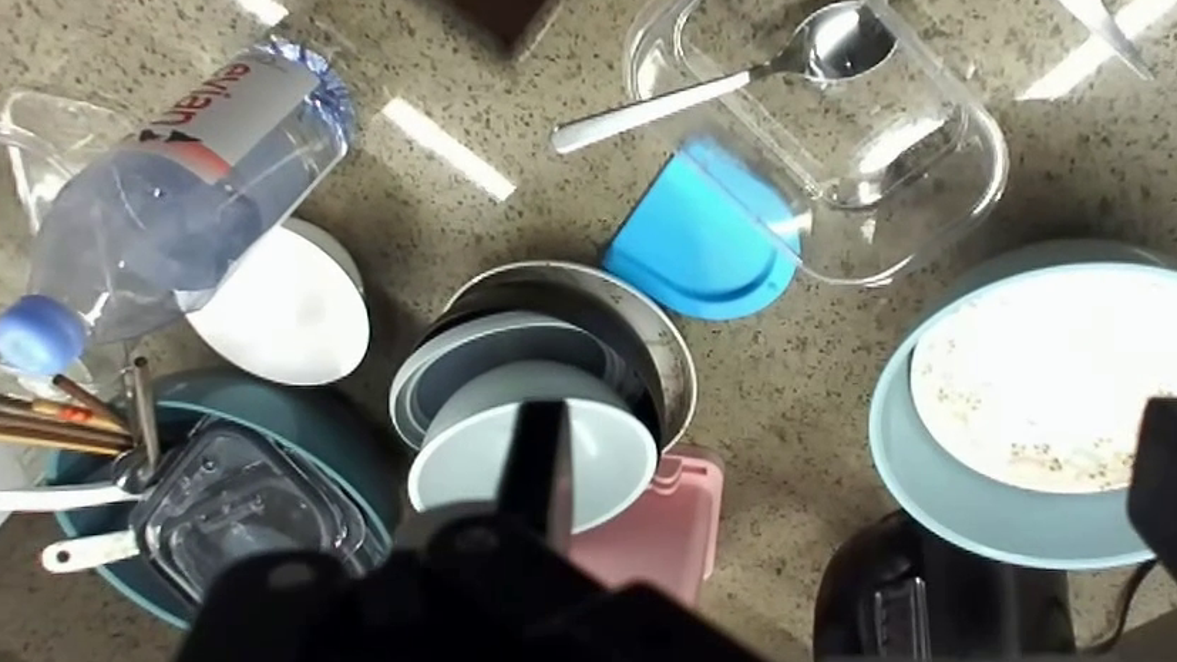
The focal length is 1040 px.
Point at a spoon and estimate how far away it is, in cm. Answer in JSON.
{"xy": [846, 43], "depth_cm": 53.4}
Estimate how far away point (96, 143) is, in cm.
66.7
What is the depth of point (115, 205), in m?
0.466
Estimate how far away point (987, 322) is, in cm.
60.2
